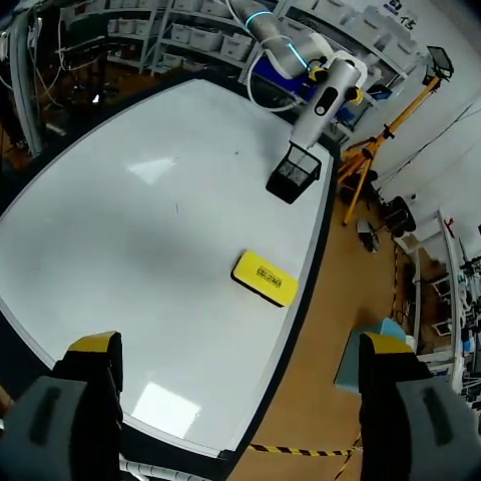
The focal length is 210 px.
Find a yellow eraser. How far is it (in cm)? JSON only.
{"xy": [254, 273], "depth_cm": 32.8}
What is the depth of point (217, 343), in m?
0.288
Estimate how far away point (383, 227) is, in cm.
205.1
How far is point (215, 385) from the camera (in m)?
0.258
